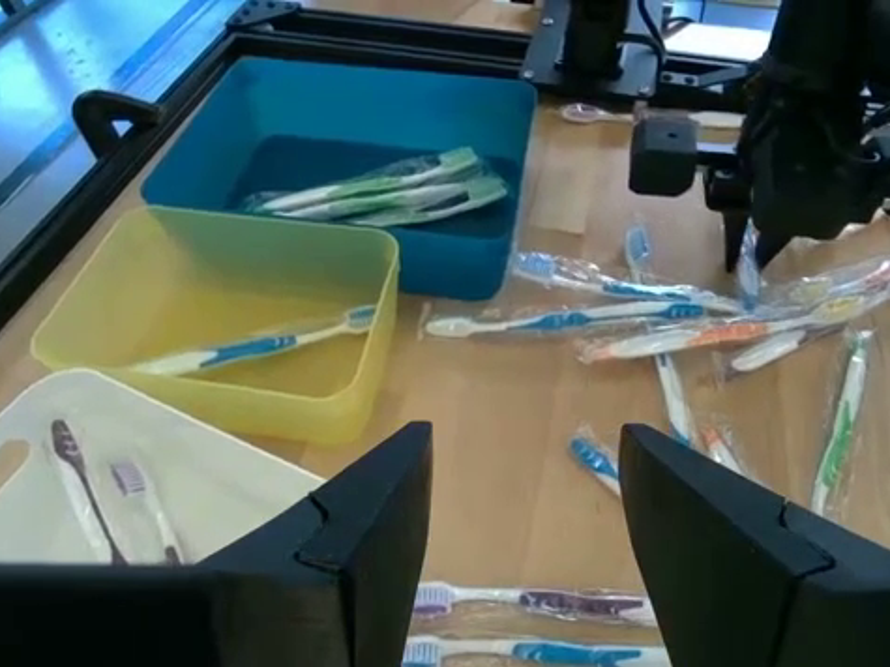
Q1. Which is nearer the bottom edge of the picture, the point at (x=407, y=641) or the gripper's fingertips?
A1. The point at (x=407, y=641) is nearer the bottom of the picture than the gripper's fingertips.

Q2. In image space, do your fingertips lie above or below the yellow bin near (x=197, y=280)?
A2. In the 2D image, the fingertips are below the yellow bin near (x=197, y=280).

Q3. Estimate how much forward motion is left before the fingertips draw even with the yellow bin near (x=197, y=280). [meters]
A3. 0.324 meters.

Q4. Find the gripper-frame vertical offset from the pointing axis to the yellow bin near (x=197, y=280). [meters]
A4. Go 0.050 meters down.

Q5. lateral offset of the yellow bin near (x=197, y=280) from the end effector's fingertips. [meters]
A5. My estimate is 0.205 meters left.

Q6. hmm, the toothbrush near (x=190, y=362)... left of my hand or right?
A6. My answer: left.

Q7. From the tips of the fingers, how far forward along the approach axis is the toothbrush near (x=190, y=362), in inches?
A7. Around 10.0 inches to go.

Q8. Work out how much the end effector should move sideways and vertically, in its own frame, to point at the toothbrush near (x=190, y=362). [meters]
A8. Shift 0.184 meters left and 0.084 meters down.

